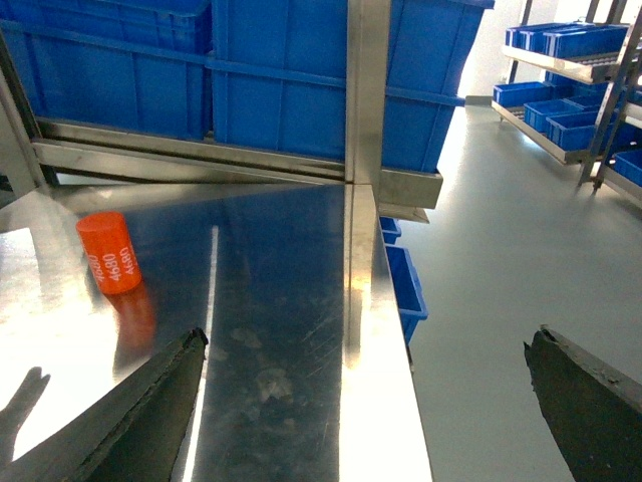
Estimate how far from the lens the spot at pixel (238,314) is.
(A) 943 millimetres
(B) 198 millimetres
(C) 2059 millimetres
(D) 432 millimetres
(D)
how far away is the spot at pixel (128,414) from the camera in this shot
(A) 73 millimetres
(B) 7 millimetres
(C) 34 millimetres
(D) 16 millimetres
(A)
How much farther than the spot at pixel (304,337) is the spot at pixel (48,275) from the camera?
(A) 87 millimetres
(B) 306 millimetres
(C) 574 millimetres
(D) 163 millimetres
(A)
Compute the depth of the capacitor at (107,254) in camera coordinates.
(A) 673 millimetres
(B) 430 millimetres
(B)
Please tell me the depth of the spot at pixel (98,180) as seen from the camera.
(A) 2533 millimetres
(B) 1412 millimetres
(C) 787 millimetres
(C)
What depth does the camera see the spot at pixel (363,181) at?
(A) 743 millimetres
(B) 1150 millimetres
(A)
